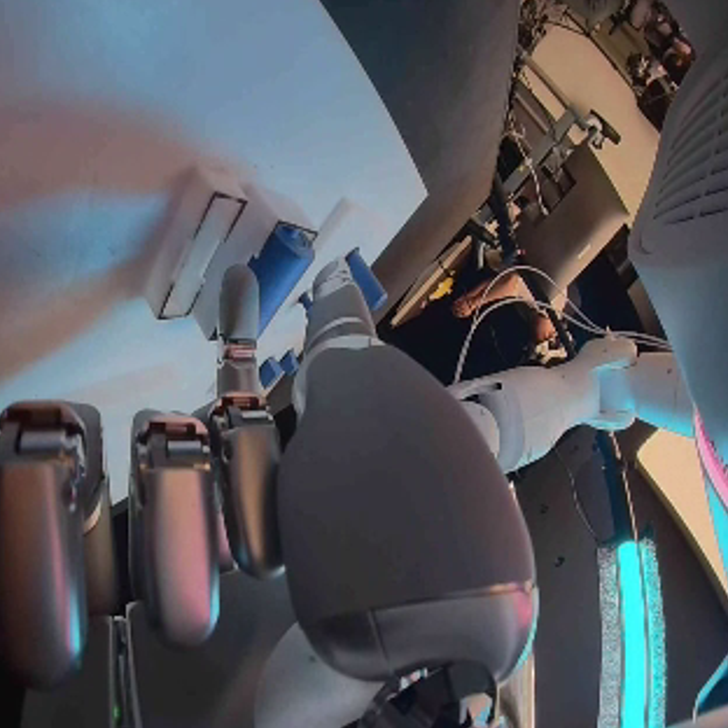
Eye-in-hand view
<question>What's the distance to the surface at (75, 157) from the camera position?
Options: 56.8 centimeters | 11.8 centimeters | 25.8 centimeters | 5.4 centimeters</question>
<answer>5.4 centimeters</answer>
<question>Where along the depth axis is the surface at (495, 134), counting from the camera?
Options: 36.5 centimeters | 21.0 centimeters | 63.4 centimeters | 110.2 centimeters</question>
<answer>36.5 centimeters</answer>
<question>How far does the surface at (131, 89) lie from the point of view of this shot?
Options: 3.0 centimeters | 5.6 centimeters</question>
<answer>5.6 centimeters</answer>
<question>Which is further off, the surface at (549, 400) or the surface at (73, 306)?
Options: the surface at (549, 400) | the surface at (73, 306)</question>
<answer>the surface at (549, 400)</answer>
